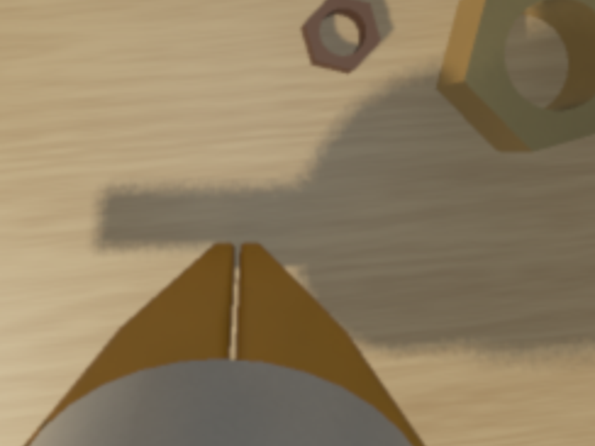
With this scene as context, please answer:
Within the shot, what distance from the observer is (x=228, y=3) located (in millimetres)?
168

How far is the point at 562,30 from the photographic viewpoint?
175mm

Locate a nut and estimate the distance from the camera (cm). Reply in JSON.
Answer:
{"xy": [357, 18], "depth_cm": 16.7}

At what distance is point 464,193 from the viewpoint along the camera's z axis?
180 mm

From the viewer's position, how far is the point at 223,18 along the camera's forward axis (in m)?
0.168

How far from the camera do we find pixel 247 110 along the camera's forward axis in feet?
0.563

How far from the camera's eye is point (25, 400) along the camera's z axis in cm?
17.3
